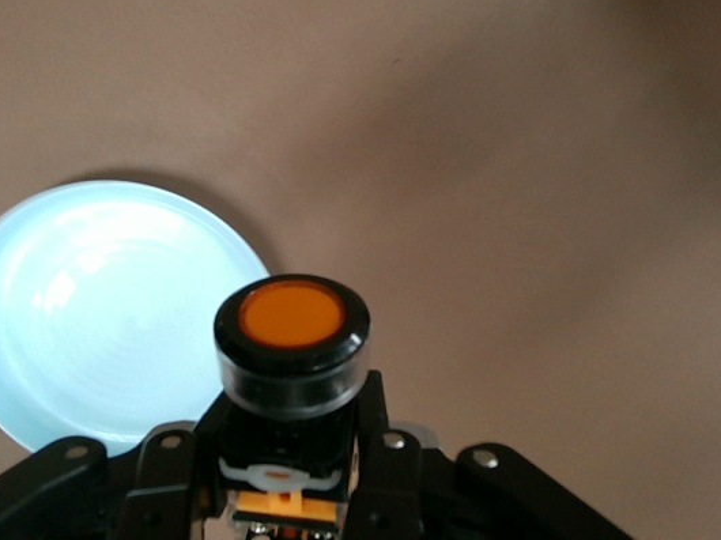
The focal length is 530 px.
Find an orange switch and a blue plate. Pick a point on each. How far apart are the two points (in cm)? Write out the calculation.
Orange switch: at (293, 343), depth ≈ 11.6 cm
Blue plate: at (89, 310), depth ≈ 30.9 cm
Offset across the image ≈ 13.9 cm
Depth offset = 30.9 - 11.6 = 19.3 cm
Straight-line distance = √(offset across the image² + depth offset²) = √(13.9² + 19.3²) = 23.8 cm
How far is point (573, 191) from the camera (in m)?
0.321
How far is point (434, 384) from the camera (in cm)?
34.5
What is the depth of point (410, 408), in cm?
34.8
